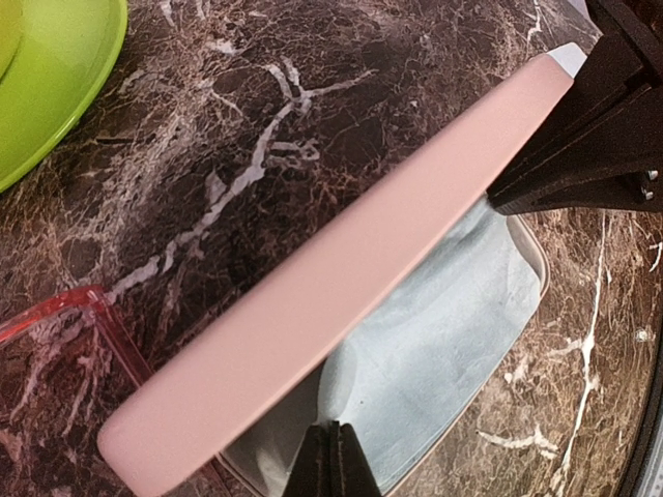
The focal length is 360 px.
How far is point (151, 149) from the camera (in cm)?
12.9
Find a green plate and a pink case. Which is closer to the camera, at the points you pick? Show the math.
Green plate: at (58, 71), depth ≈ 11.6 cm
Pink case: at (277, 333), depth ≈ 5.4 cm
Compare the depths: 5.4 < 11.6
Closer: pink case
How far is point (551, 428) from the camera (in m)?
0.15
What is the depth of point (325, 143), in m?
0.15
